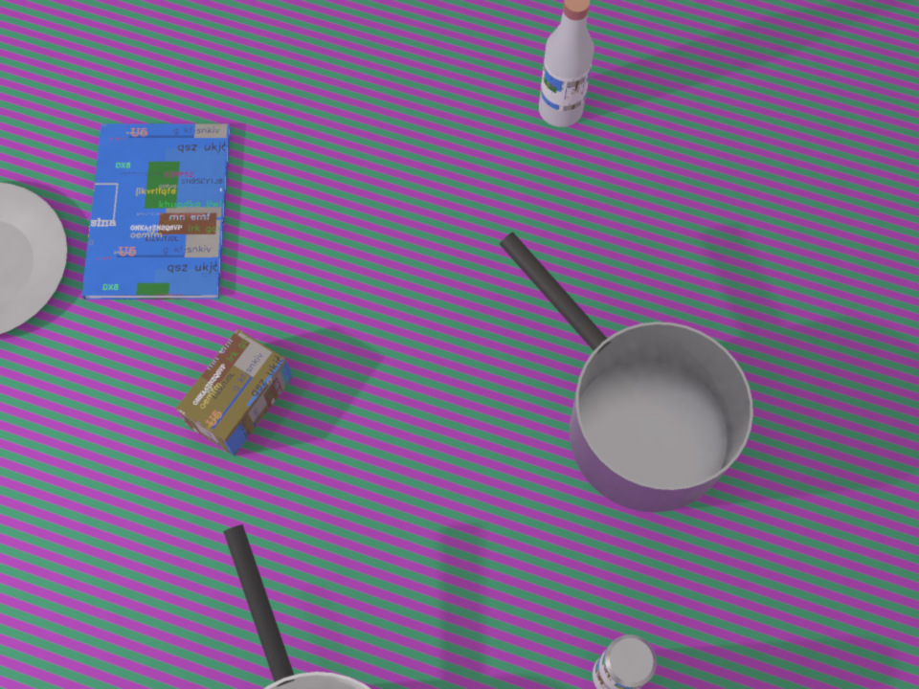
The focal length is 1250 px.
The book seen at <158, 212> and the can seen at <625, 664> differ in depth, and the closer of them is the can.
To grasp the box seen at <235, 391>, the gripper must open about 9 cm.
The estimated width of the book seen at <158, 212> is 17 cm.
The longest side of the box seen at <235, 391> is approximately 13 cm.
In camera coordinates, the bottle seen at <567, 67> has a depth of 155 cm.
